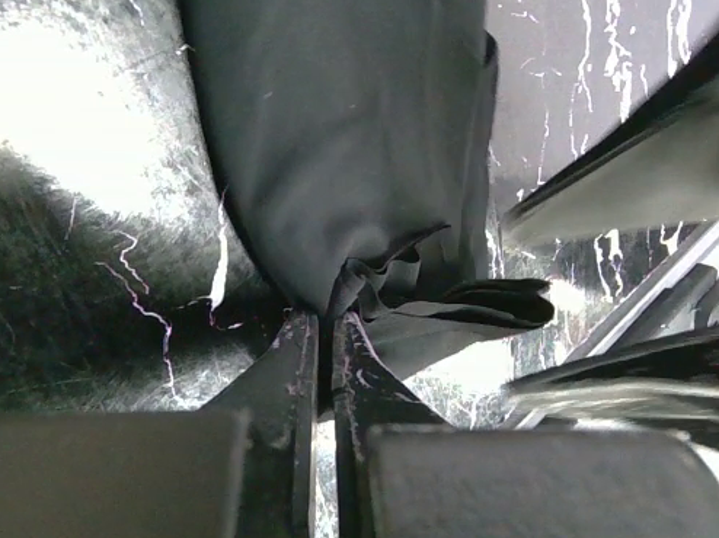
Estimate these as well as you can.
The camera is separated from the surface at (280, 354) by 10.8 cm.
The surface at (300, 256) appears at a camera distance of 13.9 cm.
In this image, the depth of the surface at (157, 47) is roughly 10.9 cm.
The camera sees the surface at (383, 7) at a depth of 13.7 cm.
Between the surface at (350, 119) and the surface at (705, 285), the nearer to the camera turns out to be the surface at (350, 119).
Looking through the camera, the surface at (6, 102) is about 9.5 cm away.
A straight line from the surface at (280, 354) to the surface at (705, 285) would be 33.1 cm long.
